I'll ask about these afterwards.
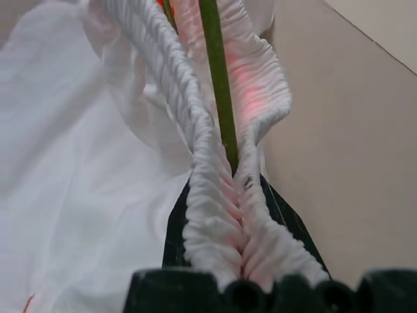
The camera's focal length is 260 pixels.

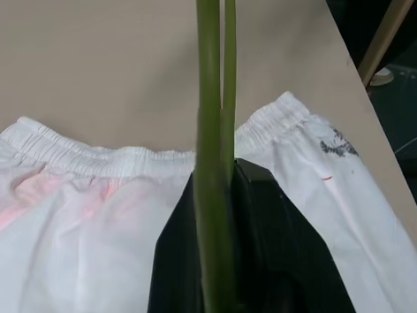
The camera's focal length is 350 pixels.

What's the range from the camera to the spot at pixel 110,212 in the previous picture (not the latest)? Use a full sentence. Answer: The spot at pixel 110,212 in the previous picture (not the latest) sits 17.5 cm from the camera.
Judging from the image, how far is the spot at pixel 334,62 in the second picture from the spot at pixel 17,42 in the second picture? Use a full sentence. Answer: The distance separating the spot at pixel 334,62 in the second picture and the spot at pixel 17,42 in the second picture is roughly 30.8 cm.
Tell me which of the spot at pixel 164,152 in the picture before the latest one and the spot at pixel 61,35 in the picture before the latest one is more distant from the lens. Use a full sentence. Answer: Seen from the camera, of the spot at pixel 164,152 in the picture before the latest one and the spot at pixel 61,35 in the picture before the latest one the further one is the spot at pixel 61,35 in the picture before the latest one.
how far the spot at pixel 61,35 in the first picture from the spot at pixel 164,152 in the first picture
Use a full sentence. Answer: The 3D distance between the spot at pixel 61,35 in the first picture and the spot at pixel 164,152 in the first picture comes to 15.9 cm.
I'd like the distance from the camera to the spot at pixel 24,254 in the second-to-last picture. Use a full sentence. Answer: The scene depth at the spot at pixel 24,254 in the second-to-last picture is 16.5 cm.
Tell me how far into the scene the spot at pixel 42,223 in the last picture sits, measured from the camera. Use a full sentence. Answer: The estimated depth of the spot at pixel 42,223 in the last picture from the camera is 20.8 cm.
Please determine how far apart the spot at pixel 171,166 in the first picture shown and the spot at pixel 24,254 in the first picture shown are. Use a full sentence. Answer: The spot at pixel 24,254 in the first picture shown lies at a distance from the spot at pixel 171,166 in the first picture shown of about 11.1 cm.
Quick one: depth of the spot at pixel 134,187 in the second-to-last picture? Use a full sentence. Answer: The camera is separated from the spot at pixel 134,187 in the second-to-last picture by 18.3 cm.
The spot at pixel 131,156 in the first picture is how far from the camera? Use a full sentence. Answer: The spot at pixel 131,156 in the first picture sits 19.5 cm from the camera.
